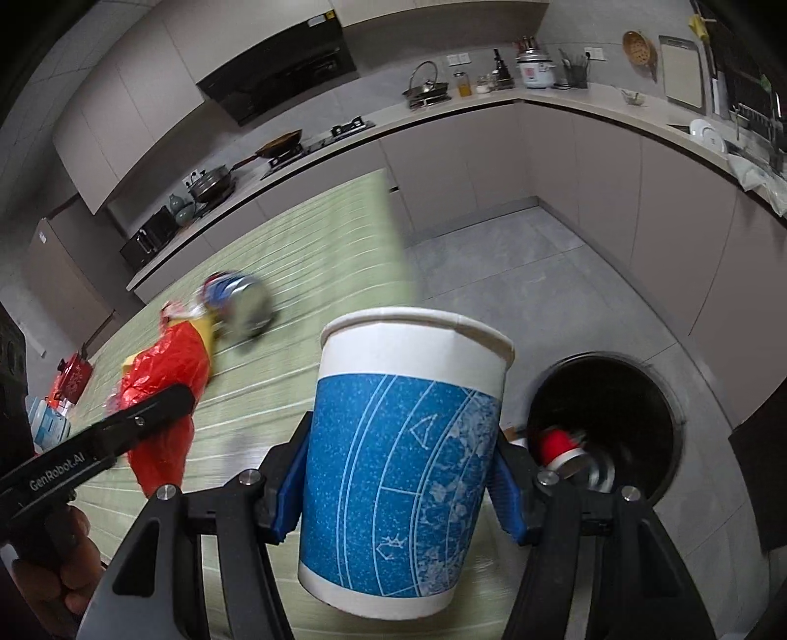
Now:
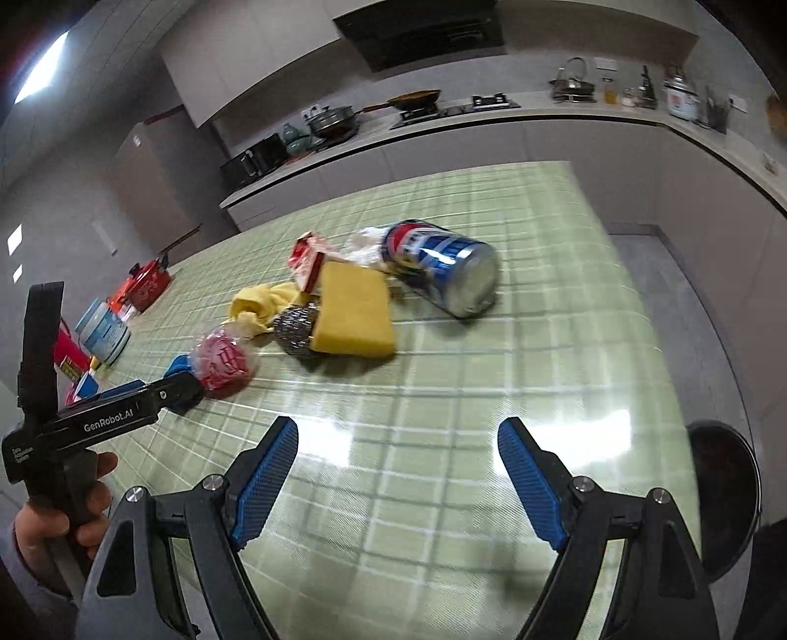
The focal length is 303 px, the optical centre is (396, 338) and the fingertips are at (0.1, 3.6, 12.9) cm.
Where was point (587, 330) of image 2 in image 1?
[338, 314]
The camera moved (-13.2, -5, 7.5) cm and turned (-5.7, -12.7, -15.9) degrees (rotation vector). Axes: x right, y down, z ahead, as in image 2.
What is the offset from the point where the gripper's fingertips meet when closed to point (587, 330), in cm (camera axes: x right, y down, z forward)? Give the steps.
Match in image 1: (338, 314)
Lens distortion: too large to triangulate
Depth by eye ≈ 20.6 cm
Right of the camera ≈ 15.1 cm
Down from the camera ≈ -0.6 cm
Offset = (right, down, depth) − fingertips = (15.1, -0.6, 20.6) − (0.1, 3.6, 12.9) = (15.0, -4.2, 7.7) cm
Between the fingers? no
